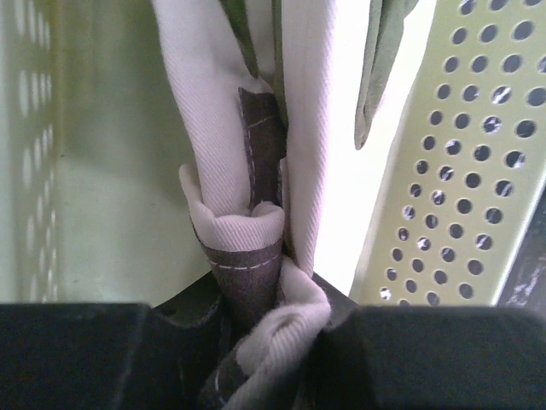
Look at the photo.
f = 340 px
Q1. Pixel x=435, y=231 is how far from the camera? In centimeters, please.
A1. Depth: 19.7 cm.

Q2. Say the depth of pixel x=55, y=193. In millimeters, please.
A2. Around 133 mm.

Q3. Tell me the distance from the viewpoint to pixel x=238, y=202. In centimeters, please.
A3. It's 8.8 cm away.

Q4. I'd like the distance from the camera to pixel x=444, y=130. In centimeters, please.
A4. Around 18.7 cm.

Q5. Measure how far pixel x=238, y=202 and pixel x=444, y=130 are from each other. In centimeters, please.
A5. Estimated: 15.3 cm.

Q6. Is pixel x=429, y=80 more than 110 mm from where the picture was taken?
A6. yes

